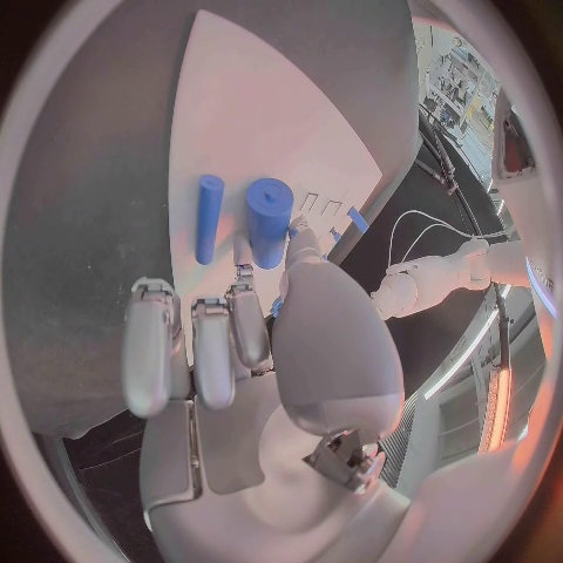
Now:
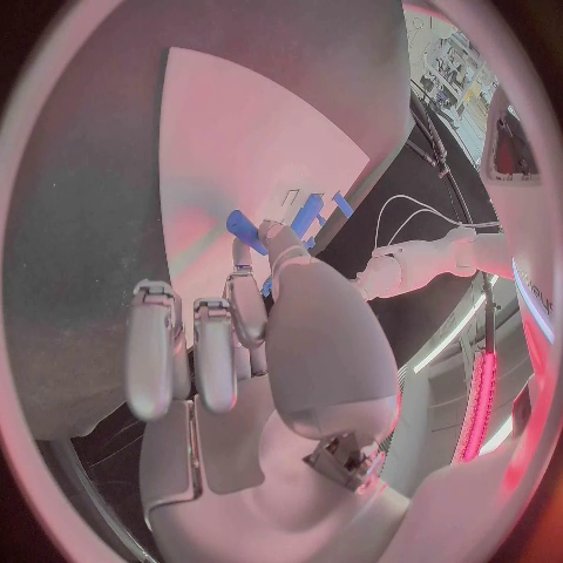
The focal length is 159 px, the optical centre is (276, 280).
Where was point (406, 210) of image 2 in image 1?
[419, 225]
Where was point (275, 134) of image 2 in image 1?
[294, 127]
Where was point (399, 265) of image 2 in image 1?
[414, 282]
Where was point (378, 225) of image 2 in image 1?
[391, 244]
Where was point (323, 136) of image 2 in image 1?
[341, 139]
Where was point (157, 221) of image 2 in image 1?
[163, 206]
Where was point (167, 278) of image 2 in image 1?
[168, 279]
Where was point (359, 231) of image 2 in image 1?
[371, 252]
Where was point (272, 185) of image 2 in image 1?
[290, 186]
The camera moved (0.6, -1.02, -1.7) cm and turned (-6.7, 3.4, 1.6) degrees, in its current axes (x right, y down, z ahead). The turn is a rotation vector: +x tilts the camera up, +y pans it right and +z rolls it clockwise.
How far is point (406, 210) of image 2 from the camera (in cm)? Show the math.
In image 1: (419, 225)
Lens distortion: too large to triangulate
Estimated depth ≈ 54.6 cm
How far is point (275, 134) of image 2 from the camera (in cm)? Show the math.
In image 1: (294, 127)
Lens distortion: too large to triangulate
Estimated depth ≈ 9.8 cm
